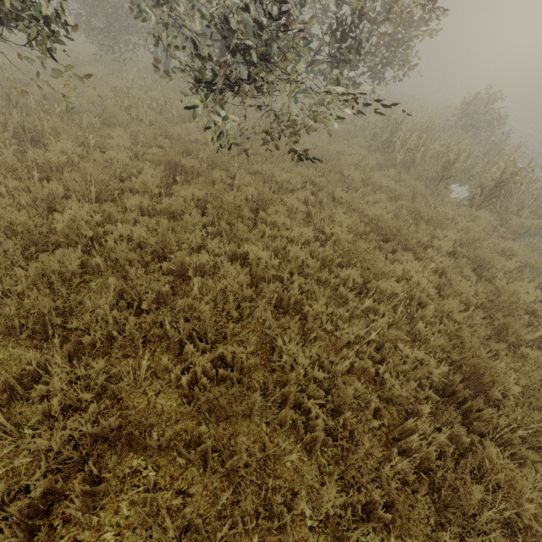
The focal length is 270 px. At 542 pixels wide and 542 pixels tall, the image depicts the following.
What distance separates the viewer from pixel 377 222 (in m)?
6.45

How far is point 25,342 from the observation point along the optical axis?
2902 mm

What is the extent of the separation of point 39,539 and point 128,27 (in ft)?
63.6

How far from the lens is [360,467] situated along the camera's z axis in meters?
2.63

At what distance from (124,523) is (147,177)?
5.27 m

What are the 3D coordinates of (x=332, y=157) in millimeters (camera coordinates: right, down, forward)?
(2191, -4035, 9672)

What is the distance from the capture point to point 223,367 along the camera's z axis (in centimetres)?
342

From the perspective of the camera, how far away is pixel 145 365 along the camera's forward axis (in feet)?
9.39

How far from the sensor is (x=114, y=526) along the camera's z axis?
2197 millimetres

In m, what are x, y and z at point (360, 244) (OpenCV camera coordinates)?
(1.68, -0.50, 5.09)

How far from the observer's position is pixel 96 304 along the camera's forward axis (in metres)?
3.33

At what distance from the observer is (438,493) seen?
8.63ft

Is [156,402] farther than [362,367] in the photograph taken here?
No

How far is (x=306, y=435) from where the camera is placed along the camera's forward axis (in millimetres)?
2805

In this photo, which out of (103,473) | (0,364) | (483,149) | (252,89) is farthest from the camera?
(483,149)

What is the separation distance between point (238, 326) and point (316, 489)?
76.1 inches

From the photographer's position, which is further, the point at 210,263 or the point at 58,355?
the point at 210,263

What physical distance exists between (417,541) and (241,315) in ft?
9.93

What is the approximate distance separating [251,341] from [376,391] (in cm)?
180

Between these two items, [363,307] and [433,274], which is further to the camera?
[433,274]

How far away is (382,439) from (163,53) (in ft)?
79.6

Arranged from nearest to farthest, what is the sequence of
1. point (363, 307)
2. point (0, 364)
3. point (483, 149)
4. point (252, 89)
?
point (0, 364) → point (363, 307) → point (252, 89) → point (483, 149)

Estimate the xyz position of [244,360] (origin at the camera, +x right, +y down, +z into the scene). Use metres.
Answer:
(-0.31, 1.04, 3.15)
